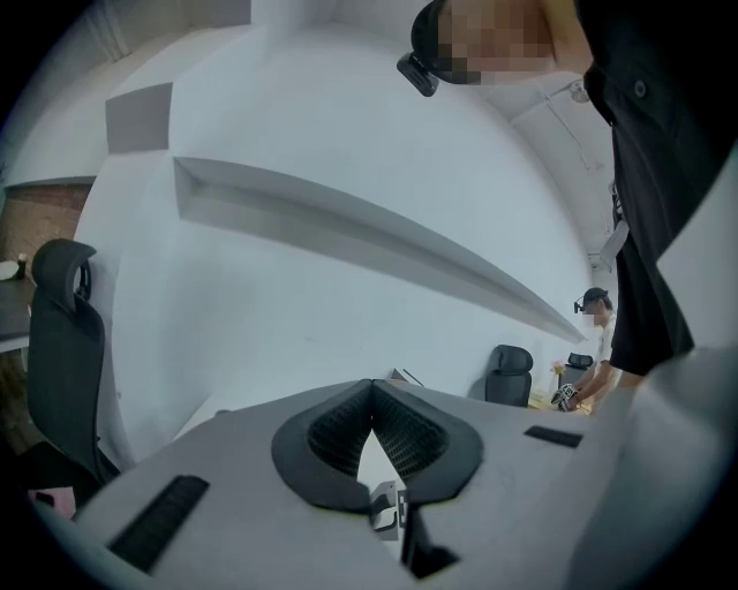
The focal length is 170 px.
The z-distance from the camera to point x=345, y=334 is fifty-seven centimetres.
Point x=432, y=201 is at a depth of fifty-two centimetres.
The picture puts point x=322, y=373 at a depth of fifty-five centimetres.
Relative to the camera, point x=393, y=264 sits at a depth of sixty-three centimetres.
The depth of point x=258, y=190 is forty-five centimetres.
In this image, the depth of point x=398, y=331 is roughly sixty-four centimetres.
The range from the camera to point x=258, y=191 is forty-six centimetres.
